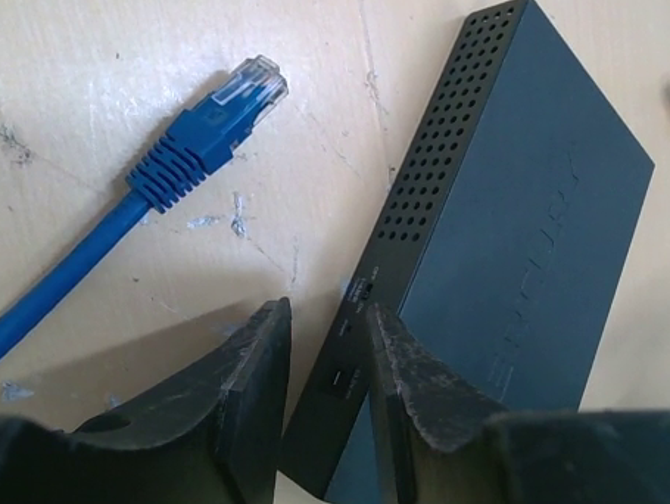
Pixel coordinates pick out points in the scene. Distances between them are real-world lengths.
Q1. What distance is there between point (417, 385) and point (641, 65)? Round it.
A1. 24 cm

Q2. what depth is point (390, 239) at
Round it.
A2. 17 cm

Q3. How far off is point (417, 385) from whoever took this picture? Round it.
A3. 9 cm

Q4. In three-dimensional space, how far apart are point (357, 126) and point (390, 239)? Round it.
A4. 3 cm

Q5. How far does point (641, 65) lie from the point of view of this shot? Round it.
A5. 26 cm

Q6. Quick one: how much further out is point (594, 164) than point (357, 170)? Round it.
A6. 3 cm

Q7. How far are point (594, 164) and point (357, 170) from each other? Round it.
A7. 9 cm

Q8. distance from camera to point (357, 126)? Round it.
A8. 17 cm

